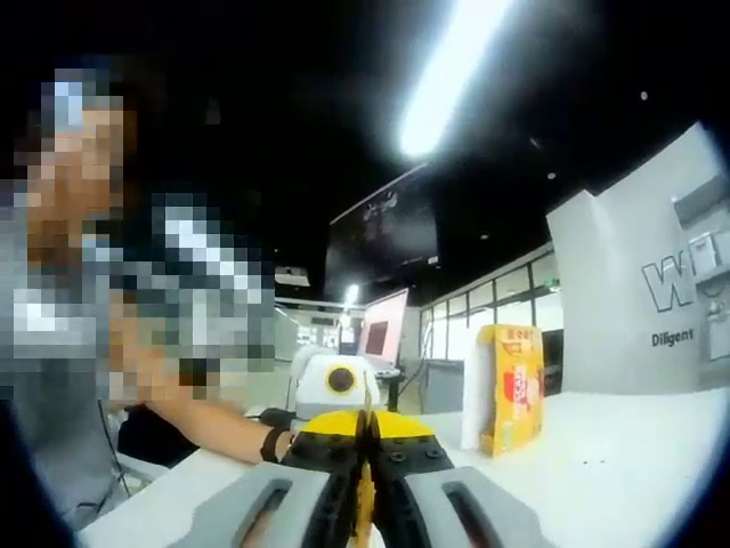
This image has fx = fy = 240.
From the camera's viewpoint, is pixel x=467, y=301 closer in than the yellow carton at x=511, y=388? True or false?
False.
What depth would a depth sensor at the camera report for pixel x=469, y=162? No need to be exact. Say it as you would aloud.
Seven feet.
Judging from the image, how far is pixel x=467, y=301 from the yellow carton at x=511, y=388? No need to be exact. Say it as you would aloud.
Seventeen feet.
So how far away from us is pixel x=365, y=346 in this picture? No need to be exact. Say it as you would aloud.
Three feet.
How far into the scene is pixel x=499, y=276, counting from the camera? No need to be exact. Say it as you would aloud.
Fourteen feet.
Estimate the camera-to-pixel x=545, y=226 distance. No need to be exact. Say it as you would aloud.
Nine feet.
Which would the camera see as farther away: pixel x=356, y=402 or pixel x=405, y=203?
Pixel x=405, y=203.
